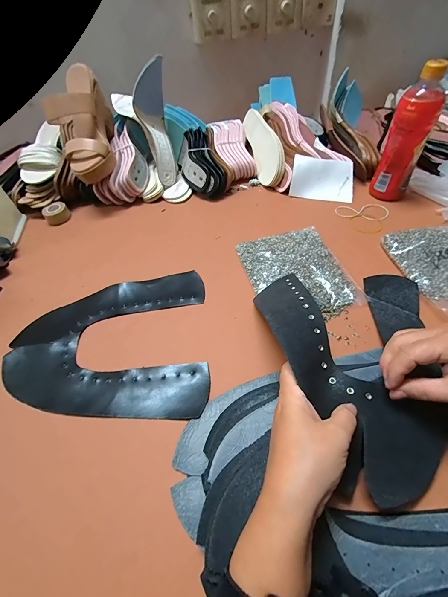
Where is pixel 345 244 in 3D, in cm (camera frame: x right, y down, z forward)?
(21.8, -9.7, 50.3)

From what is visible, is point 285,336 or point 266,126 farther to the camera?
point 266,126

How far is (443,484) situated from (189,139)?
0.715 metres

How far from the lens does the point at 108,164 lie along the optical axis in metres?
0.559

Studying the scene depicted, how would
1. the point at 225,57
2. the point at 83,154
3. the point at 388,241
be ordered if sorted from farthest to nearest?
the point at 225,57 → the point at 83,154 → the point at 388,241

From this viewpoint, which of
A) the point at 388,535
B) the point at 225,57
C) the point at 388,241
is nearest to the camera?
the point at 388,535

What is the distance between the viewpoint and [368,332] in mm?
369

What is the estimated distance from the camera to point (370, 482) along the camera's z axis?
9.53 inches

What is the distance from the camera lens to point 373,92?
781 millimetres

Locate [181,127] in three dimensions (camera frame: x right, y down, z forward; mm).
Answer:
(-95, -385, 633)

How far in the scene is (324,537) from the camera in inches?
8.80

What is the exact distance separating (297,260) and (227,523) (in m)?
0.343

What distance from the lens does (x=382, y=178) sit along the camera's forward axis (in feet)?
1.756

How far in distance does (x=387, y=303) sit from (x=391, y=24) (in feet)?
2.377

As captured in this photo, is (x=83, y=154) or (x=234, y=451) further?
(x=83, y=154)

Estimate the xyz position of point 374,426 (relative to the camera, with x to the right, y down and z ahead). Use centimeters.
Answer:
(14.0, 11.8, 26.0)

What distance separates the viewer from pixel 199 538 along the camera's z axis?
236mm

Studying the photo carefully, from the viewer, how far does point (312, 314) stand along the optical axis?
0.303 meters

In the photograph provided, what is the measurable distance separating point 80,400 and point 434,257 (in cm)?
53.2

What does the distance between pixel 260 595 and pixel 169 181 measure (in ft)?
2.123

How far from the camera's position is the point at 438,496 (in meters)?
0.255

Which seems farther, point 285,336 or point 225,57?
point 225,57

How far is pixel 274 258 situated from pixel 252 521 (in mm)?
344
